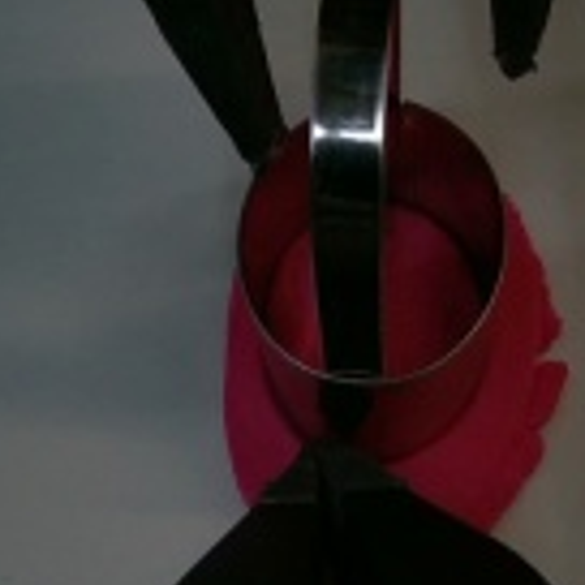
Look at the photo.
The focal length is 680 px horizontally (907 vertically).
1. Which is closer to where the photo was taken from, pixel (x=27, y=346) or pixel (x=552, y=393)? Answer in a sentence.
Pixel (x=552, y=393) is in front.
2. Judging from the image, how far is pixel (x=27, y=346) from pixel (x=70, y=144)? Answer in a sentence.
That's roughly 2.0 inches.
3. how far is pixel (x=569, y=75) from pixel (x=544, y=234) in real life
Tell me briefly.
Just about 1.6 inches.
